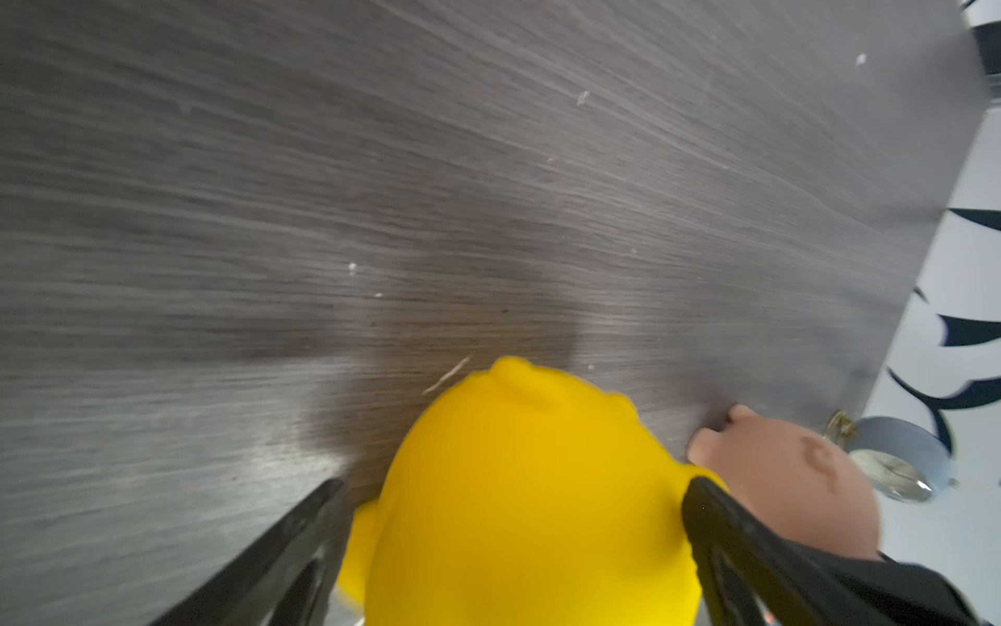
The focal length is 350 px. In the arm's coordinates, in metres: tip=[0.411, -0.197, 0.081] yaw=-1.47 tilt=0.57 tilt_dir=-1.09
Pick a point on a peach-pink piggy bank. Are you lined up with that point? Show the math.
Peach-pink piggy bank: at (787, 472)
Going straight down, the gripper lands at: (433, 392)
Offset right in the picture ≈ 0.207 m
Offset up in the picture ≈ -0.083 m
Picture right, in the arm's axes = (cos(yaw), sin(yaw)) = (cos(-1.47), sin(-1.47)) = (0.101, -0.995)
Picture up, in the arm's axes = (-sin(yaw), cos(yaw)) = (0.995, 0.101)
Move = offset right × picture right + offset up × picture up = 0.207 × (0.101, -0.995) + (-0.083) × (0.995, 0.101) = (-0.062, -0.214) m
Target = tip + move = (0.411, -0.197) + (-0.062, -0.214) = (0.349, -0.411) m
Distance to move = √((-0.062)² + (-0.214)²) = 0.223 m
Lined up (within 0.02 m)? 0.223 ≥ 0.02, so no
